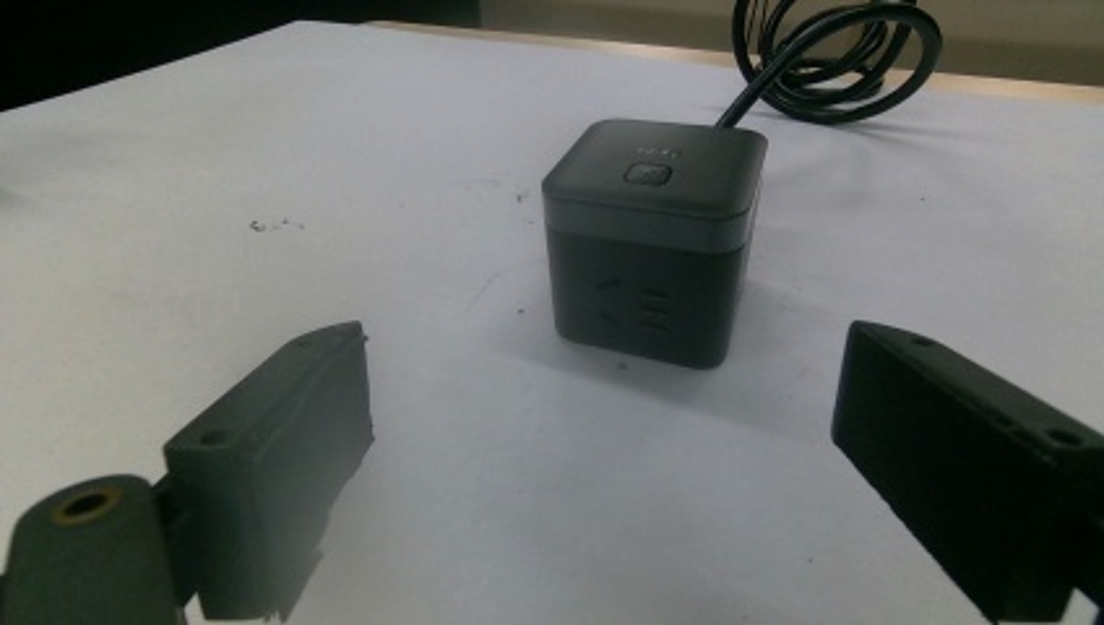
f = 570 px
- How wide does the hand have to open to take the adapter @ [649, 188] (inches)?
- 2.3 inches.
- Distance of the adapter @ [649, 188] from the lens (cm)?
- 15.7 centimeters.
